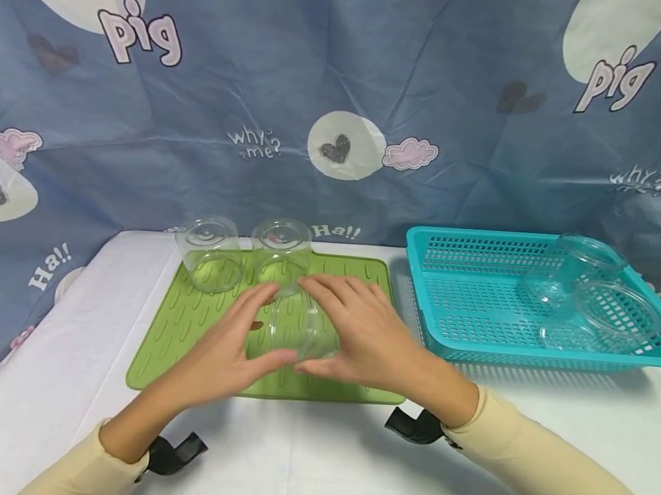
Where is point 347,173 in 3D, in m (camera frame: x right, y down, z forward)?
(0.028, -0.138, 0.553)

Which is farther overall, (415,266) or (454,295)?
(454,295)

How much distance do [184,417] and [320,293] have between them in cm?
28.4

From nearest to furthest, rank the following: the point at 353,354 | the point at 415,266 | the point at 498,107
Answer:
the point at 353,354, the point at 498,107, the point at 415,266

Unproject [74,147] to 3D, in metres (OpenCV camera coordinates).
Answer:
(-0.402, -0.175, 0.492)

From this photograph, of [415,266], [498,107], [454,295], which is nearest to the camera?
[498,107]

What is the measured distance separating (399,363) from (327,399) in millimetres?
210

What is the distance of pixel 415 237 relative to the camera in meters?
0.579

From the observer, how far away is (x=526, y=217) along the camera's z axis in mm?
642

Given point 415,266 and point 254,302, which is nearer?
point 254,302

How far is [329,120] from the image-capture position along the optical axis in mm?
485

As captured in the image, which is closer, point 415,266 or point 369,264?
point 415,266

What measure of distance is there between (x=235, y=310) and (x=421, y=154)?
1.278 feet

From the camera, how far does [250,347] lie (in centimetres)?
49.6

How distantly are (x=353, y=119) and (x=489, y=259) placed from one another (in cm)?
38.1

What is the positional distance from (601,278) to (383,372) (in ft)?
1.720

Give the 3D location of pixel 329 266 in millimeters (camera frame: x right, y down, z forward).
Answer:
(-3, 42, 648)

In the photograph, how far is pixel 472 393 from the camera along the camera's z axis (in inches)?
12.36

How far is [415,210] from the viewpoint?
0.624 meters

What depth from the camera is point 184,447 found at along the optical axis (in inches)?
12.74

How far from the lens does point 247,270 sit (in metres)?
0.612

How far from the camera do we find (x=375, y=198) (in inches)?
23.37

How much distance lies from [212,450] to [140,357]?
0.596 ft
